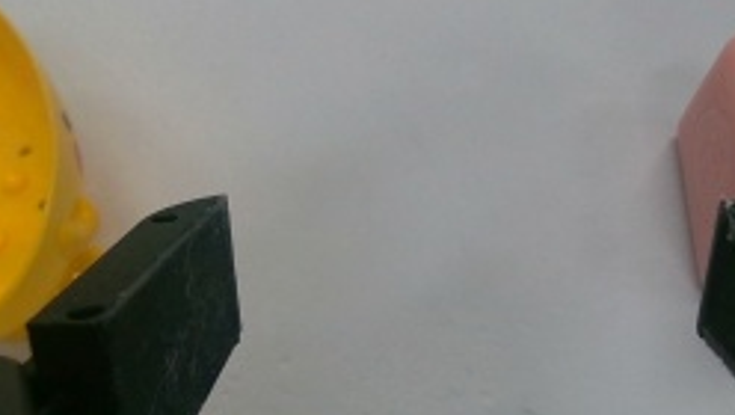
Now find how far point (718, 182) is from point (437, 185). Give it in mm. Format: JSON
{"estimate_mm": 94}
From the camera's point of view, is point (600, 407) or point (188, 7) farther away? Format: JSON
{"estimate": "point (188, 7)"}
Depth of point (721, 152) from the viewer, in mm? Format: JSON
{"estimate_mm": 194}
